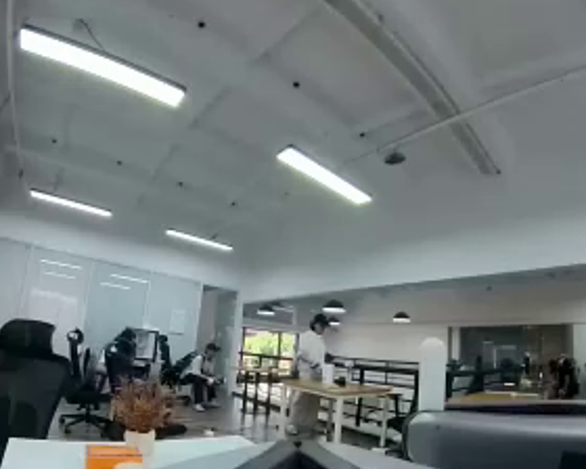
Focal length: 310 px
| depth offset point (86, 281) relative to point (553, 256) (m) | 2.01 |
| distance camera to point (47, 289) (m) | 4.37 |
| point (227, 325) depth estimate (m) | 5.79 |
| depth to point (243, 241) (m) | 6.86 |
